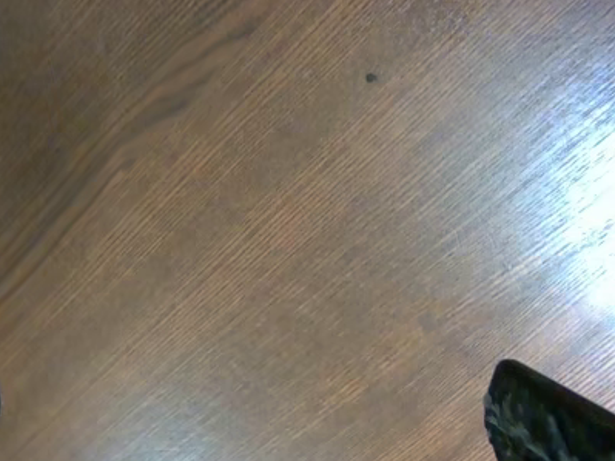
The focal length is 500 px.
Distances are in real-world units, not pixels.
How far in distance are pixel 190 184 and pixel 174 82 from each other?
54 mm

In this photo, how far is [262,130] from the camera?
25.9 centimetres

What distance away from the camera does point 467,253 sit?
0.280 metres

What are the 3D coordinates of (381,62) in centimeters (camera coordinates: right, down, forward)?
(3.6, -8.4, 25.2)

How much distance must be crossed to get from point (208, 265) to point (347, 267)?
0.252ft

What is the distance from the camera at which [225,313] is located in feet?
0.940

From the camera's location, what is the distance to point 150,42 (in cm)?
24.6

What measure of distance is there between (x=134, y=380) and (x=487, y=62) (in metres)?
0.262

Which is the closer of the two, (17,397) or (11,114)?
(11,114)

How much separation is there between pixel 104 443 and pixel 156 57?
0.783 feet

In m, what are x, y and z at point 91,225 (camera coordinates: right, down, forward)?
(-0.122, -0.002, 0.271)

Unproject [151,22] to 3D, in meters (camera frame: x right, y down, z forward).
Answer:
(-0.079, -0.106, 0.243)

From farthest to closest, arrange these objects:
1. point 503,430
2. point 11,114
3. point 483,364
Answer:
point 483,364 > point 11,114 > point 503,430

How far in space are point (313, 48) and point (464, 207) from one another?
0.113m

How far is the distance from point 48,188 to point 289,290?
14.7 centimetres

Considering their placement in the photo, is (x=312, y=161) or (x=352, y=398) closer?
(x=312, y=161)

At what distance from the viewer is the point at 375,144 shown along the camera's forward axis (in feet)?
0.862

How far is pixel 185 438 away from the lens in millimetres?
308

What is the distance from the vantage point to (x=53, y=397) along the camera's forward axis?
0.981ft

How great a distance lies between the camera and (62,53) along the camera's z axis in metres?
0.245

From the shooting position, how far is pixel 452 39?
25.0 centimetres

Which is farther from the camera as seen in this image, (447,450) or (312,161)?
(447,450)

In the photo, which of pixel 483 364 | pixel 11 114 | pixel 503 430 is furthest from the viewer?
pixel 483 364
